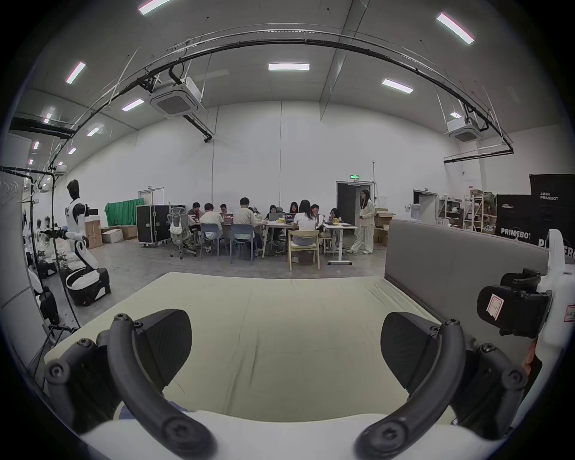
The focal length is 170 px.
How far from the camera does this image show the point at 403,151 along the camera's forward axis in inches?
230.28

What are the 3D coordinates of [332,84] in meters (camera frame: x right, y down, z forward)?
(1.302, -4.234, 3.606)

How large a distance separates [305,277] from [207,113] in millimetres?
7365

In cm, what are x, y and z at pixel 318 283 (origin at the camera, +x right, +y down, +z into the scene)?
(24.5, 41.6, 129.0)

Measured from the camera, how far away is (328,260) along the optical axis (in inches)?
142.45

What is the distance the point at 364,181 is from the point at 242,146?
15.864 ft

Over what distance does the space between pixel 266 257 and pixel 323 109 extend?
5539mm

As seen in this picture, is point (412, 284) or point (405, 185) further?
point (405, 185)

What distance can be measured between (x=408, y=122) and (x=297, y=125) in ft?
17.761

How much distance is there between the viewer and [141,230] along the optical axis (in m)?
3.966

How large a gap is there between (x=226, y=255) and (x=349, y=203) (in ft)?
17.952

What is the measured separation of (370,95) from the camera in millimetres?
4537

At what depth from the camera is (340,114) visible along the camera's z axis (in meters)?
5.659

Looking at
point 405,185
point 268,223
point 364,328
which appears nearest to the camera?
point 364,328

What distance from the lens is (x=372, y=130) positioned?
574.3 cm

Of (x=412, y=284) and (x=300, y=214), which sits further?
(x=300, y=214)

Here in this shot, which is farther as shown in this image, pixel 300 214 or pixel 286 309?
pixel 300 214

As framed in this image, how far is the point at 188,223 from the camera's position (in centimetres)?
367.3

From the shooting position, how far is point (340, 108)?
5.616 m

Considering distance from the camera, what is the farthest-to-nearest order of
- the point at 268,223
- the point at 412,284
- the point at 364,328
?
the point at 268,223 > the point at 412,284 > the point at 364,328

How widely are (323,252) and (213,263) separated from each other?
8.420 feet

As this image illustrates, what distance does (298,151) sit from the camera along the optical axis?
5.859 meters

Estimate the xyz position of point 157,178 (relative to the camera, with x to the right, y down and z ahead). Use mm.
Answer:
(-5695, -2293, 5843)
